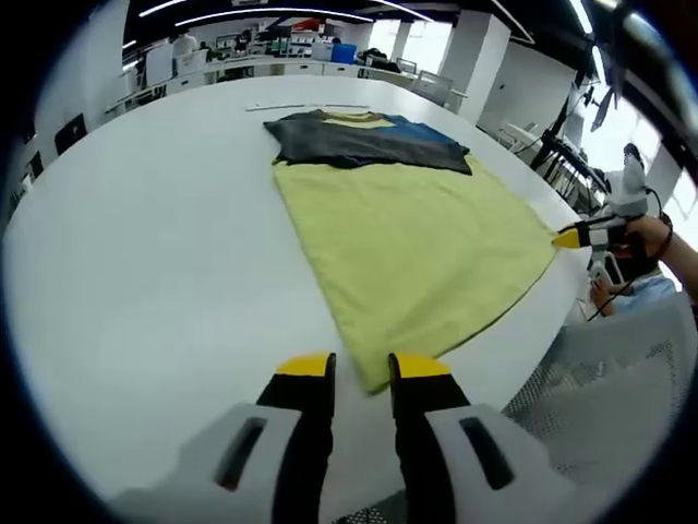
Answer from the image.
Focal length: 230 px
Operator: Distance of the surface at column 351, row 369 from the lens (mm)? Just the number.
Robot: 124
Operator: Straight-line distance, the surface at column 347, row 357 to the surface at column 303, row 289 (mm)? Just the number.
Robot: 54
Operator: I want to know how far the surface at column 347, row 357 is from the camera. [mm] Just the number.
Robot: 128
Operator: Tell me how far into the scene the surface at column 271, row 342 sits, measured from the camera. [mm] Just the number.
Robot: 125
